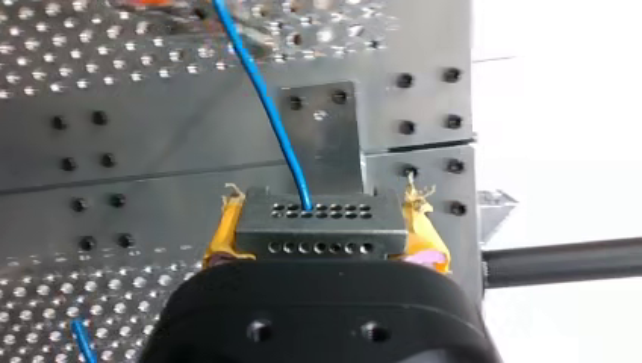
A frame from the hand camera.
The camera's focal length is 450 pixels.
From the point at (140, 153), how far is the dark connector @ (318, 223)?
A. 42.1 centimetres B. 25.1 centimetres C. 118.9 centimetres D. 70.8 centimetres
=> B
Tell me the distance from the camera to the dark connector @ (318, 223).
A. 20.7 centimetres B. 11.6 centimetres
=> B
From the camera, how far is the point at (370, 129)?
A. 31.2 centimetres B. 57.6 centimetres
=> A
between the point at (503, 307) and the point at (455, 244) which is further from camera
A. the point at (503, 307) B. the point at (455, 244)
=> A
Estimate how far from the lens the point at (55, 268) is.
A. 35.4 centimetres B. 63.5 centimetres
=> A
